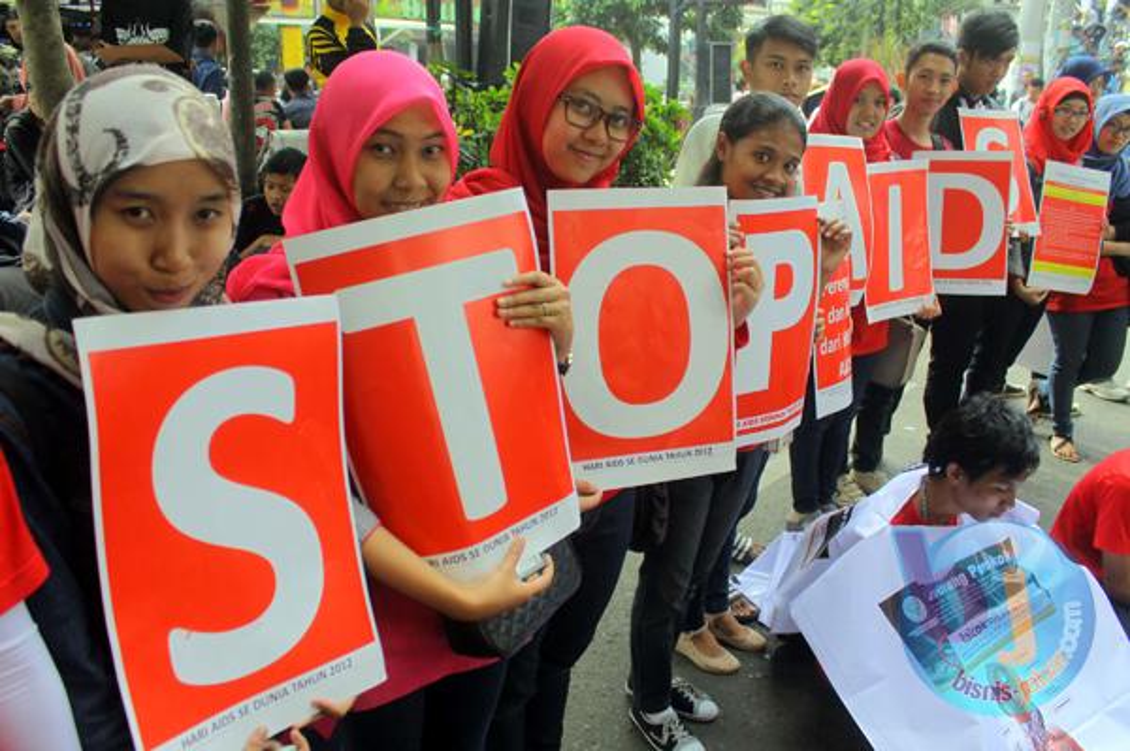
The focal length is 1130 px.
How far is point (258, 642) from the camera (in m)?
1.689
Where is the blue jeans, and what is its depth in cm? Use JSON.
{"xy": [678, 576], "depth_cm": 267.5}
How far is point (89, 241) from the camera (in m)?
1.618
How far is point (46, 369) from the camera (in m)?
1.591
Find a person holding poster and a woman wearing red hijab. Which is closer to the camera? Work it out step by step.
Person holding poster: at (748, 177), depth ~ 264.4 cm
Woman wearing red hijab: at (835, 431), depth ~ 379.0 cm
Depths: 264.4 < 379.0
Closer: person holding poster
